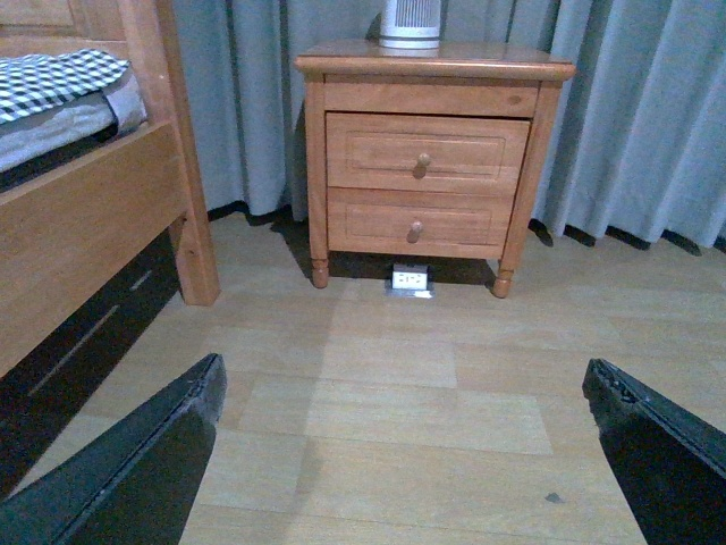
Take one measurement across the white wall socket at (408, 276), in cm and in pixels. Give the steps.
Real size ≈ 7.7 cm
Endpoints: (393, 276), (427, 278)
Size in the image = sqrt((427 - 393)^2 + (278 - 276)^2) = 34 px
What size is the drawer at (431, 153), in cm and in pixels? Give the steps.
Real size ≈ 36.3 cm
Endpoints: (328, 148), (522, 158)
Size in the image = sqrt((522 - 328)^2 + (158 - 148)^2) = 194 px
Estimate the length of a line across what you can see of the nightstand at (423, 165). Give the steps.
Real size ≈ 43.5 cm
Endpoints: (308, 159), (539, 172)
Size in the image = sqrt((539 - 308)^2 + (172 - 159)^2) = 231 px
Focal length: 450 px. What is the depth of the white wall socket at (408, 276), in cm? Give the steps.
Distance = focal length * real size / size in the image = 450 * 7.7 / 34 = 101.9 cm
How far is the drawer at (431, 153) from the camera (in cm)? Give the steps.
Distance = focal length * real size / size in the image = 450 * 36.3 / 194 = 84.2 cm
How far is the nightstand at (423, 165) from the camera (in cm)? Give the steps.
Distance = focal length * real size / size in the image = 450 * 43.5 / 231 = 84.7 cm
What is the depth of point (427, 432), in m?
0.713
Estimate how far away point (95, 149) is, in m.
0.640
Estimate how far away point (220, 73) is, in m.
1.104
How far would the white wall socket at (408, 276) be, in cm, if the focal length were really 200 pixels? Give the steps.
Distance = focal length * real size / size in the image = 200 * 7.7 / 34 = 45.3 cm
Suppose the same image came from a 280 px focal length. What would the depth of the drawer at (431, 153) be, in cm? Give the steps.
Distance = focal length * real size / size in the image = 280 * 36.3 / 194 = 52.4 cm
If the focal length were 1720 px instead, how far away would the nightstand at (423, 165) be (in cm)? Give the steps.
Distance = focal length * real size / size in the image = 1720 * 43.5 / 231 = 323.9 cm
